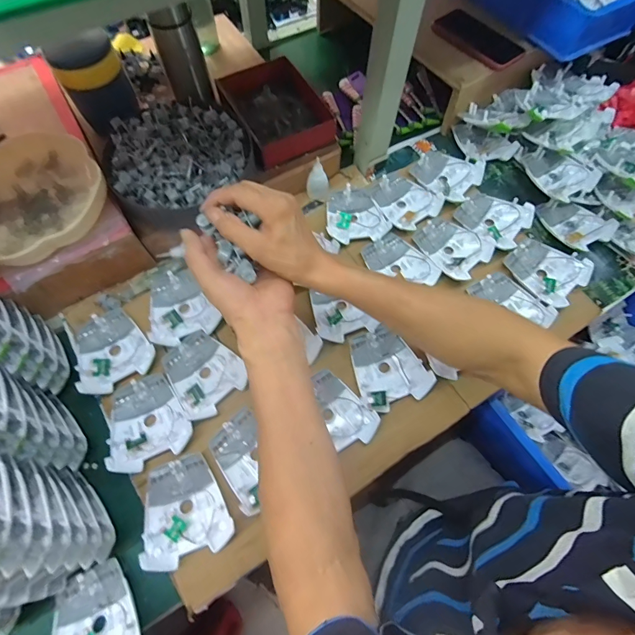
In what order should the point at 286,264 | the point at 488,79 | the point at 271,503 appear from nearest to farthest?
the point at 271,503 < the point at 286,264 < the point at 488,79

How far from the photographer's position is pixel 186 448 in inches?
17.67

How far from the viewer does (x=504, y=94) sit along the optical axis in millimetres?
679

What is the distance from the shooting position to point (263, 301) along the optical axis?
0.351 m

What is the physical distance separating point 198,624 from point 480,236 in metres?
0.941

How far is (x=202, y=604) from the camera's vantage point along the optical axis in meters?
0.406

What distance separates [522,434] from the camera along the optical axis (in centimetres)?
53.9

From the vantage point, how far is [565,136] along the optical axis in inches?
23.87

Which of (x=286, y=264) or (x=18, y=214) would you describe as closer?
(x=286, y=264)

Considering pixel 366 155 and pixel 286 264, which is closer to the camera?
pixel 286 264

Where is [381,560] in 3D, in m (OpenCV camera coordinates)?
(0.088, 0.335, 0.493)

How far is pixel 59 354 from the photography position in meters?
0.487

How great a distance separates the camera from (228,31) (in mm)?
694

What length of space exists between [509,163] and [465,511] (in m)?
0.590

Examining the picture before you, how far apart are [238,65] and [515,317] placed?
66.4cm

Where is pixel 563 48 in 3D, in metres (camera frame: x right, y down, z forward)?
(0.416, -0.454, 0.606)

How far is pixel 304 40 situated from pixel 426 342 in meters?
0.790

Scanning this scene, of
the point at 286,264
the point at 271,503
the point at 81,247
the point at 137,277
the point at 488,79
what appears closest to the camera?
the point at 271,503

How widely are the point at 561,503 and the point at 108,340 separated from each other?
21.85 inches

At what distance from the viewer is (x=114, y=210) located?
1.605 ft

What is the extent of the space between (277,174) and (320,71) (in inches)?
16.88

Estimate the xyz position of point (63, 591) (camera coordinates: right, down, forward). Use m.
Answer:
(-0.282, 0.304, 0.398)

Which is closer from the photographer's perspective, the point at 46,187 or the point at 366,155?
the point at 46,187
